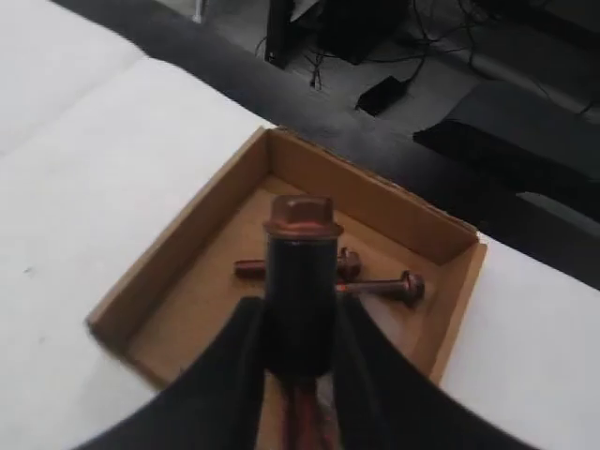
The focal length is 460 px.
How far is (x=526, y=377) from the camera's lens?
284 mm

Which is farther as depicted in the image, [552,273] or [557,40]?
[557,40]

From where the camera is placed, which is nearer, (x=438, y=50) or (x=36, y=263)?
(x=36, y=263)

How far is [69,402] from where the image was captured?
238 millimetres

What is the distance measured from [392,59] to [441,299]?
149.5cm

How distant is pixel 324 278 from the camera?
11.2cm

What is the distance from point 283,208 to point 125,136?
26.5cm

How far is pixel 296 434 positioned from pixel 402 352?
0.181 metres

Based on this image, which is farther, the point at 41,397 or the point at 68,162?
the point at 68,162

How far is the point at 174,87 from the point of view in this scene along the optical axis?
1.239 ft

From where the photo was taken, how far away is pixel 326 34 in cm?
153.2

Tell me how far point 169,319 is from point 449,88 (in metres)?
1.525

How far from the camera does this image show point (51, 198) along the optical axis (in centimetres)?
30.3

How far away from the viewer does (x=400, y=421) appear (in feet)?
0.220

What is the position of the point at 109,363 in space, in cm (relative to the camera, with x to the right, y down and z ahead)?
(-10.5, 8.6, 25.2)

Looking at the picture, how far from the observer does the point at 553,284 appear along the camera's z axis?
325mm

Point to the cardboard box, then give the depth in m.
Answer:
(376, 203), 0.296 m

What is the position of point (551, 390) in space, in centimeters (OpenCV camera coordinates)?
(15.2, 11.2, 28.1)
